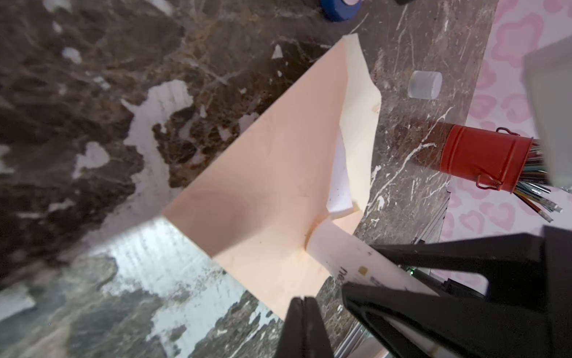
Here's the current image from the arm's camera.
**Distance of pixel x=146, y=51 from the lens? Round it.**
It's about 8 cm away.

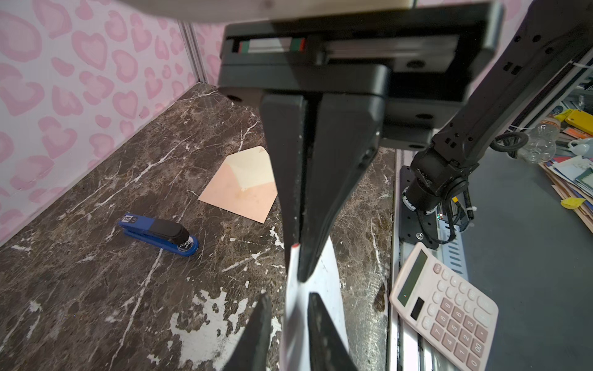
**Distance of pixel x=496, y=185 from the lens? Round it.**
It's about 50 cm away.

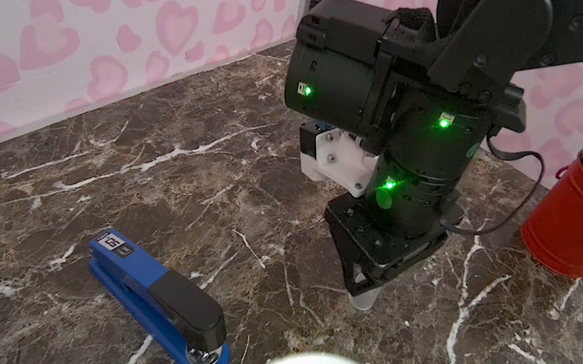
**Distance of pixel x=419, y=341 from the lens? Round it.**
It's about 37 cm away.

